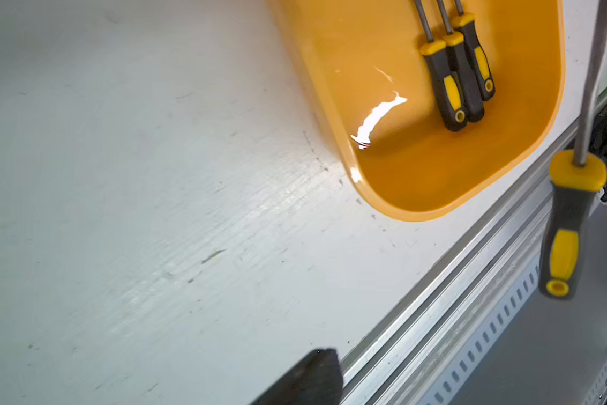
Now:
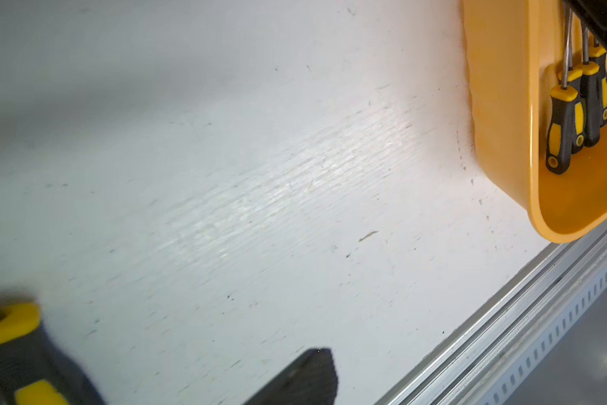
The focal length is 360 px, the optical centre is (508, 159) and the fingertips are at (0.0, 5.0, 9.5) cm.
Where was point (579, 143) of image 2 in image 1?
[460, 119]
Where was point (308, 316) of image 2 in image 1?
[154, 352]
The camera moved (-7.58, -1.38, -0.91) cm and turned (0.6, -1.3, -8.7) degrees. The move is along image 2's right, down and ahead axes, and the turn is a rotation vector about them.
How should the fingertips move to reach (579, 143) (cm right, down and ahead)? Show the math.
Same point in image 1: (460, 119)
Lens distortion: small
Corrected for the turn = (460, 119) rotated by (-0.6, 1.3, 8.7) degrees = (475, 117)
Parallax in x = 475 - 579 = -104 px
Pixels from centre = 475 - 508 = -33 px
Depth = (focal length * move right - pixels from centre * move ahead) / parallax = (360 * (-7.58) - (-33) * (-0.91)) / (-104) = (-2728.8 - 30.03) / (-104) = -2758.83 / (-104) = 26.5 cm
Right of the camera = (x - centre x) * depth / focal length = (579 - 508) * 26.5 / 360 = 5.2 cm
Down from the camera = (y - centre y) * depth / focal length = (143 - 159) * 26.5 / 360 = -1.2 cm
From the fingertips = (right, down, depth) - fingertips = (5.2, -1.2, 26.5) - (0.0, 5.0, 9.5) = (5.2, -6.2, 17.0) cm
Between the fingers? no
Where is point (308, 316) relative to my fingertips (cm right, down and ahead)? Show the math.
Same point in image 1: (154, 352)
Lens distortion: small
Corrected for the turn = (154, 352) rotated by (-0.6, 1.3, 8.7) degrees = (143, 298)
Parallax in x = 143 - 308 = -165 px
Pixels from centre = 143 - 508 = -365 px
Depth = (focal length * move right - pixels from centre * move ahead) / parallax = (360 * (-7.58) - (-365) * (-0.91)) / (-165) = (-2728.8 - 332.15) / (-165) = -3060.95 / (-165) = 18.6 cm
Right of the camera ~ -10.4 cm
Down from the camera ~ 7.6 cm
From the fingertips = (right, down, depth) - fingertips = (-10.4, 7.6, 18.6) - (0.0, 5.0, 9.5) = (-10.4, 2.6, 9.1) cm
Between the fingers? no
